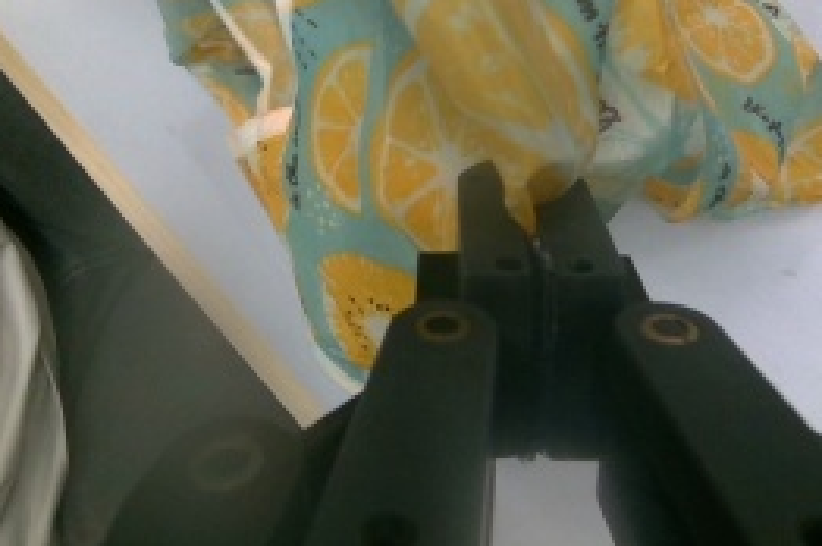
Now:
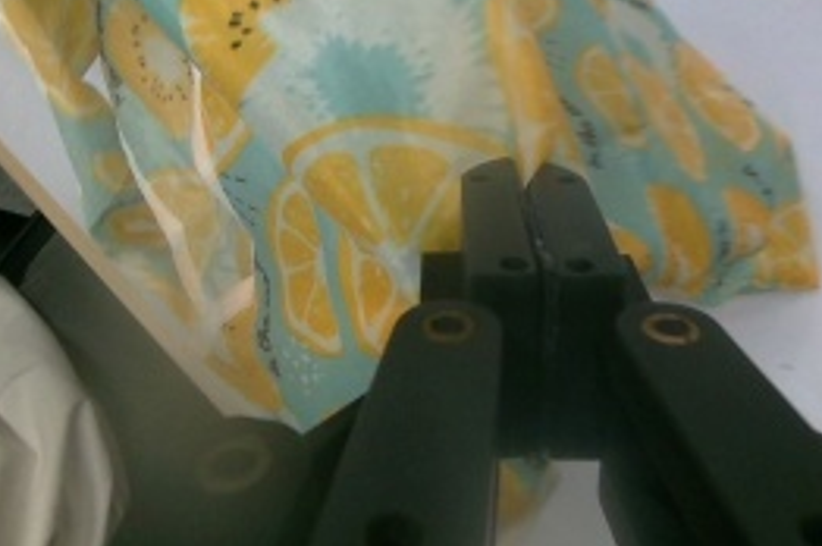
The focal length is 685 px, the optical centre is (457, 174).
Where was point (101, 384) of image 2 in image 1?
[23, 227]
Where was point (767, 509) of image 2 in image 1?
on the gripper
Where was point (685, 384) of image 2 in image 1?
on the gripper
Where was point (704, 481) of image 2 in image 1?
on the gripper
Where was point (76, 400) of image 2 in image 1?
out of view
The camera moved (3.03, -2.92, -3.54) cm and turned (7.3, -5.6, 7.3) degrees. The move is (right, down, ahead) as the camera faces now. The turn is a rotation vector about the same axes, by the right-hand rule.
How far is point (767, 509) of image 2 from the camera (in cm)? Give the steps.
In image 1: it moves with the camera, so can't triangulate
Depth by eye ≈ 5.0 cm
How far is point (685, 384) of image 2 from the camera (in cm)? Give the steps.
In image 1: it moves with the camera, so can't triangulate
Depth by eye ≈ 6.3 cm
